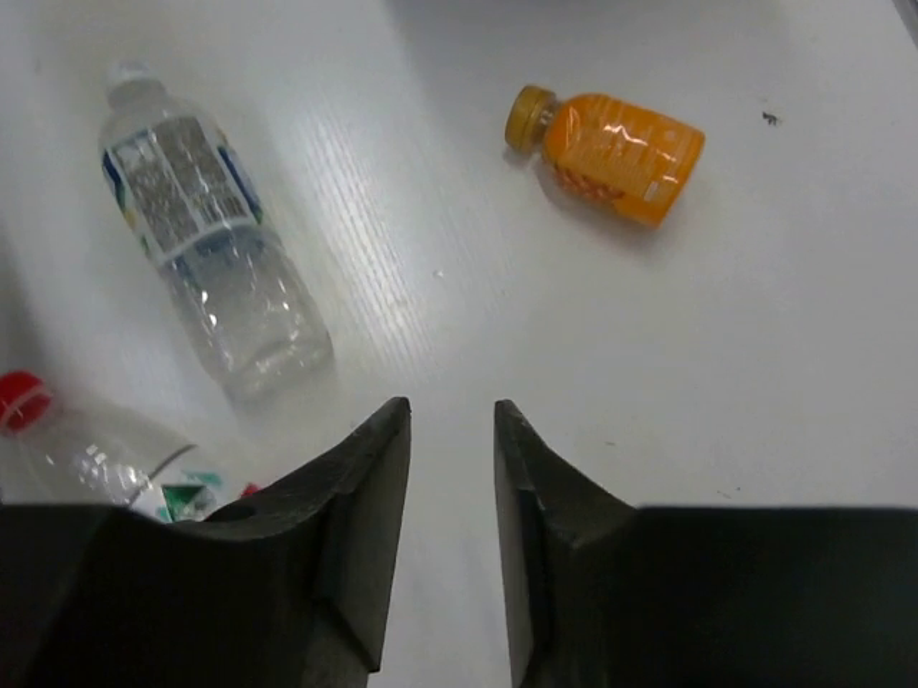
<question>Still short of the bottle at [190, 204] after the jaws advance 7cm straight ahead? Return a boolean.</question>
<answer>true</answer>
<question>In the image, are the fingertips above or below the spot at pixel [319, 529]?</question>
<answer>above</answer>
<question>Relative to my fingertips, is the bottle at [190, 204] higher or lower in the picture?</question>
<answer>higher</answer>
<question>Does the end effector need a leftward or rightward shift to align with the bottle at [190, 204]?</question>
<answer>left</answer>
